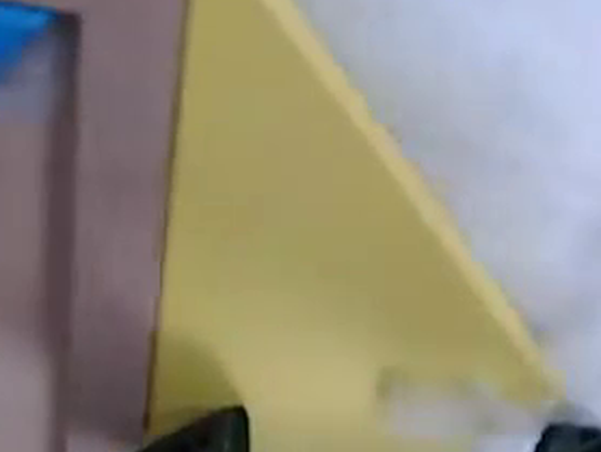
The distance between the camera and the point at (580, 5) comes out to 108 mm.
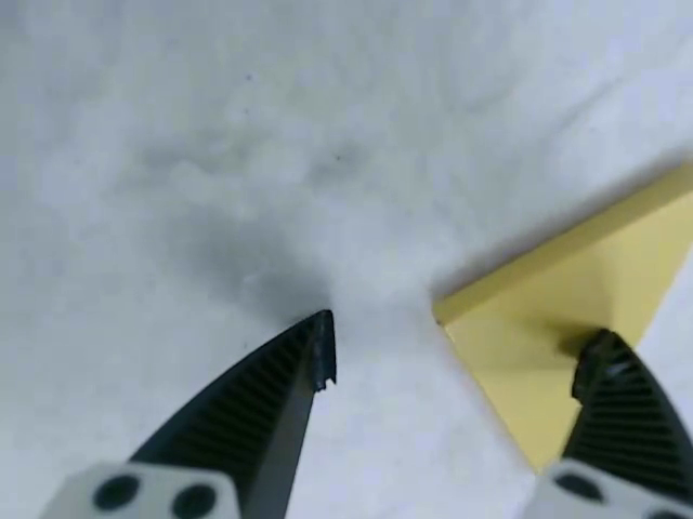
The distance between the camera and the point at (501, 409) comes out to 154 mm.
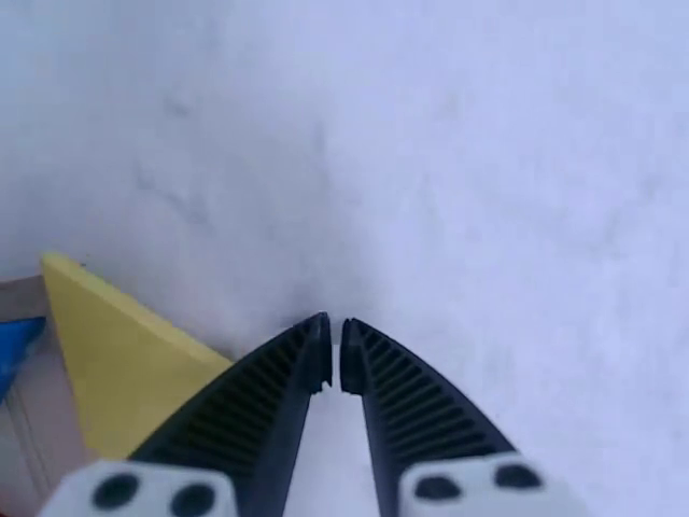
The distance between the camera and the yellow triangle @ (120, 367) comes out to 135 mm.
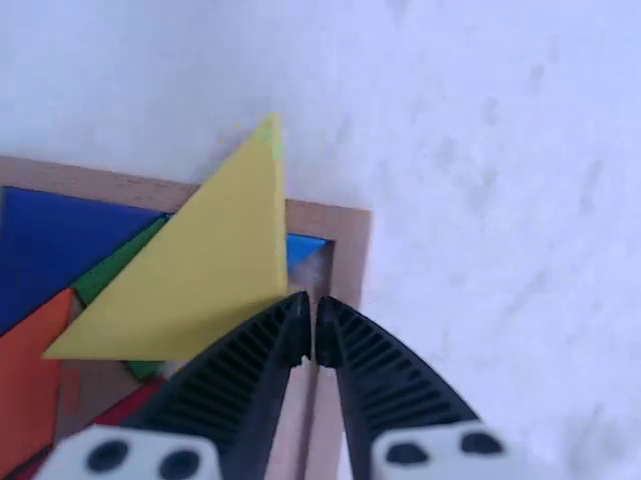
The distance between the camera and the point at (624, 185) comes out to 149 mm.
